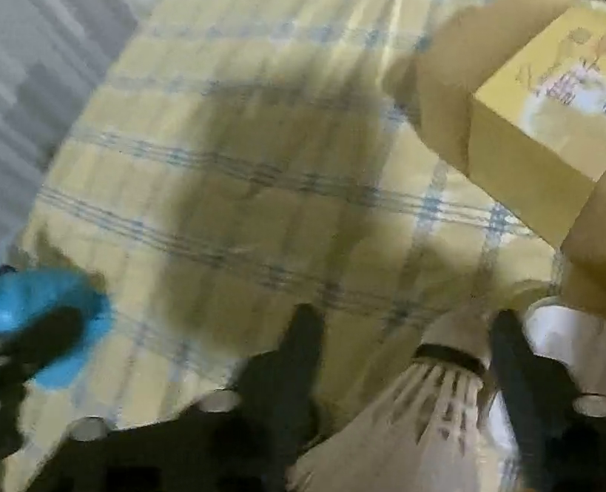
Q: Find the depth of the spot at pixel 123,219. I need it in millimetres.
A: 240 mm from the camera.
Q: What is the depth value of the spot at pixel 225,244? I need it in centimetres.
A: It's roughly 21.1 cm from the lens.
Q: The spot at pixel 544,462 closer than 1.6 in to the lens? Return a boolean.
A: false
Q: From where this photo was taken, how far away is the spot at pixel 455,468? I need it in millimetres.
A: 113 mm from the camera.
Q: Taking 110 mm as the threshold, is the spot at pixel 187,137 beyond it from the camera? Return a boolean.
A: true
